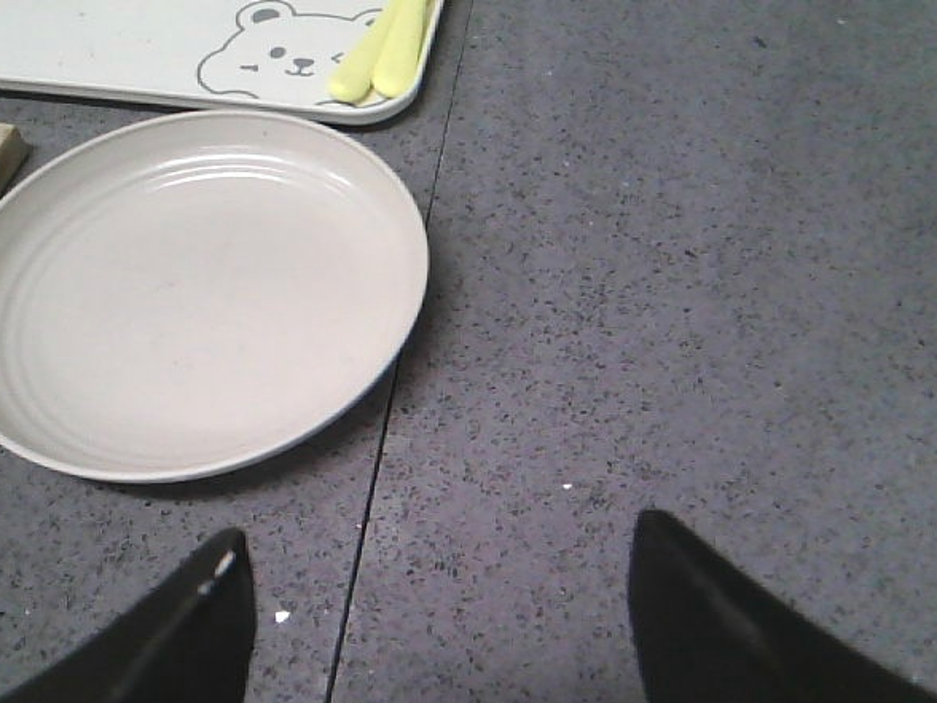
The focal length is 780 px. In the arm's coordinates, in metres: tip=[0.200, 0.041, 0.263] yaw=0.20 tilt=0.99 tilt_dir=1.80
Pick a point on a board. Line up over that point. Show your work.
Board: pixel (105, 48)
Where the gripper would land: below the image
Offset right in the image ~ -0.199 m
Offset up in the image ~ 0.376 m
Image right, in the arm's axes = (cos(yaw), sin(yaw)) = (cos(0.20), sin(0.20)) = (0.980, 0.199)
Image up, in the arm's axes = (-sin(yaw), cos(yaw)) = (-0.199, 0.980)
Move = offset right * image right + offset up * image up = -0.199 * (0.980, 0.199) + 0.376 * (-0.199, 0.980) = (-0.270, 0.329) m
New position = tip + move = (0.200, 0.041) + (-0.270, 0.329) = (-0.070, 0.370) m
Length of the move = sqrt((-0.270)**2 + 0.329**2) = 0.426 m
Lined up to begin with (within 0.02 m)? 0.426 >= 0.02, so no
